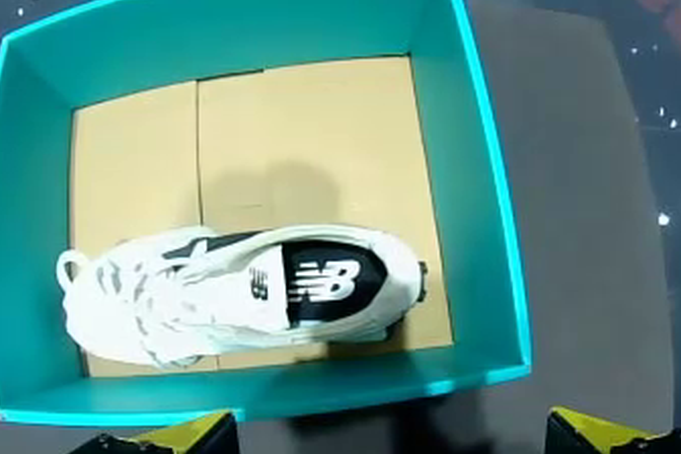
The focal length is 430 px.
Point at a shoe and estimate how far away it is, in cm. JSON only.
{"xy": [183, 294], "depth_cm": 26.5}
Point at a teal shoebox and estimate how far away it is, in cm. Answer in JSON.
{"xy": [254, 19], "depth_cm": 29.6}
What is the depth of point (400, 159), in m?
0.387
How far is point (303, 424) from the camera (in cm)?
35.7
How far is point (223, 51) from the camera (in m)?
0.327
